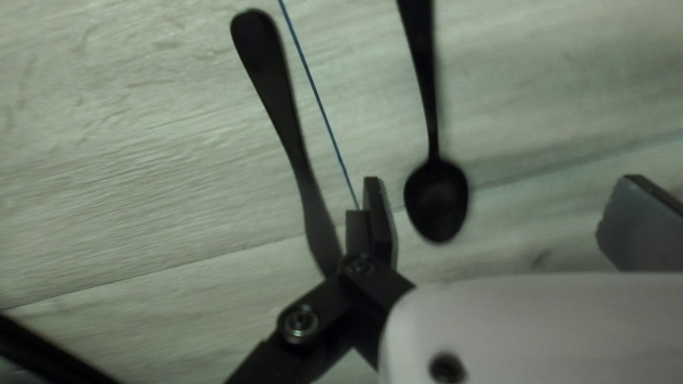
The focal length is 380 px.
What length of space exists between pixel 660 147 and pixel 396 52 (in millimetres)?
194

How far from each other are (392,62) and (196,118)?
10.9 cm

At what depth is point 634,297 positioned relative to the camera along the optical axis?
79 millimetres

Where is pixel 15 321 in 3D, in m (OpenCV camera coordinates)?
(-0.270, 0.112, 0.323)

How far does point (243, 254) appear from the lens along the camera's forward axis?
287mm

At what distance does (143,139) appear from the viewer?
21.5 centimetres

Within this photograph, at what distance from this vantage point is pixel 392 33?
0.187m

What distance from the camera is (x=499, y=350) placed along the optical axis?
0.230ft

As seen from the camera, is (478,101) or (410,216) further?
(410,216)

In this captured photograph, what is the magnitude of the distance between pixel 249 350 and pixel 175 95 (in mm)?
281

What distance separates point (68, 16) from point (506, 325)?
0.684 feet

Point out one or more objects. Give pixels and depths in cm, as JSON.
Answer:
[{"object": "spoon", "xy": [436, 198], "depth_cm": 26.0}, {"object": "knife", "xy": [273, 85], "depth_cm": 19.9}]

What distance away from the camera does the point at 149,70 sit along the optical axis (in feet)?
0.623

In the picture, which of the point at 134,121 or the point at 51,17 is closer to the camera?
the point at 51,17

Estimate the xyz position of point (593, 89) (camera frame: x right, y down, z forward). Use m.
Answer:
(0.145, -0.057, 0.217)

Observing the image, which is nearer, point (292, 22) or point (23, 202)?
point (292, 22)

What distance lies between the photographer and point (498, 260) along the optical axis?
0.317 metres

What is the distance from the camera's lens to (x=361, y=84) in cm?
20.3
